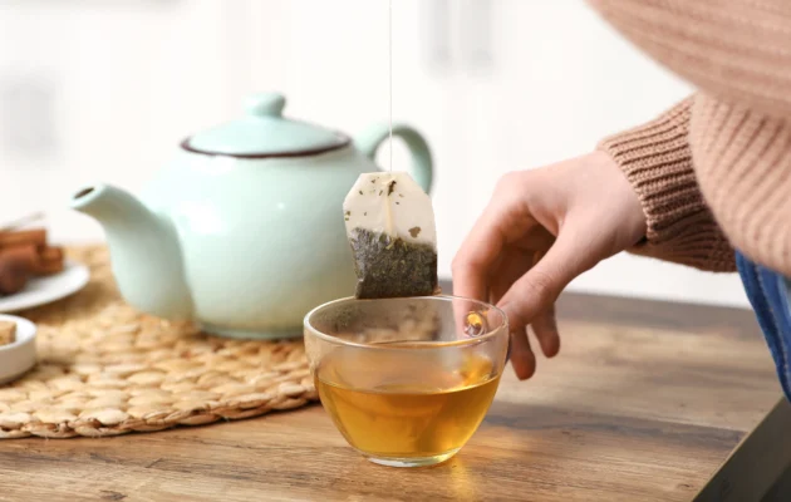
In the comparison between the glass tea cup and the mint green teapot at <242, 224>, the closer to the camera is the glass tea cup.
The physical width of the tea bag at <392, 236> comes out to 4.3 centimeters.
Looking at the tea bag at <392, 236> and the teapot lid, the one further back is the teapot lid.
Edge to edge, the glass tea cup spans 9.2 centimeters.
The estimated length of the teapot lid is 10.0 centimeters.
